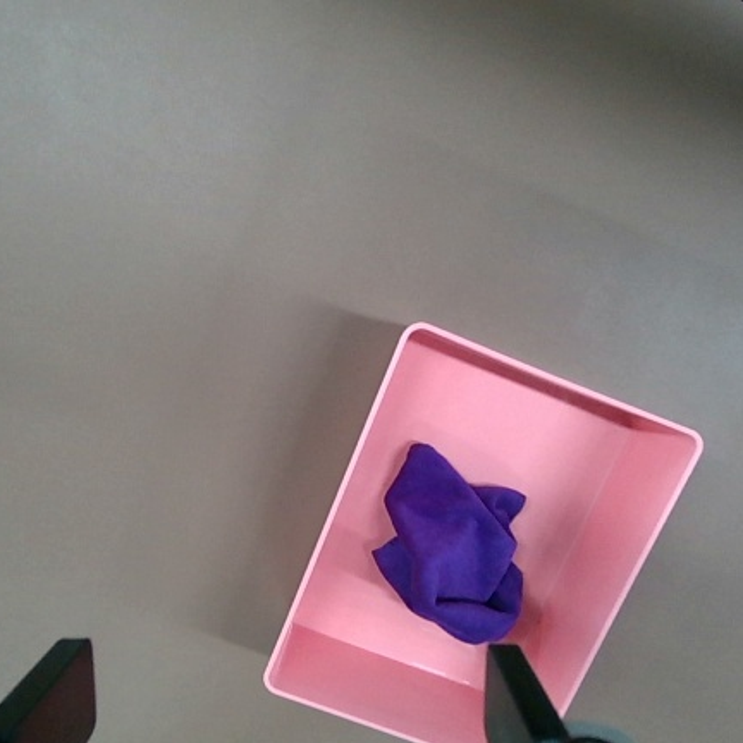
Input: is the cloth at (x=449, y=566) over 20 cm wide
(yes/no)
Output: No.
